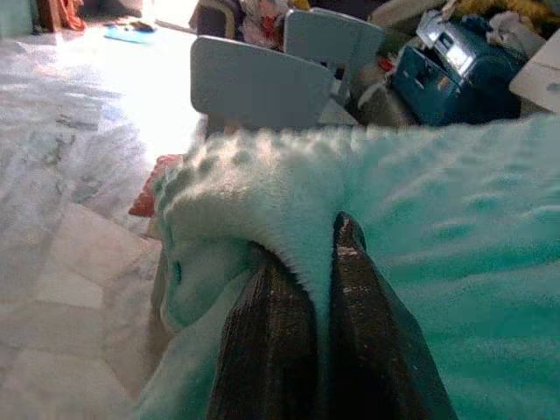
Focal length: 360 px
camera-to-surface at (319, 336) distance: 66 mm.
camera-to-surface at (257, 321) distance: 62 mm.
camera-to-surface at (532, 38) distance: 1054 mm.
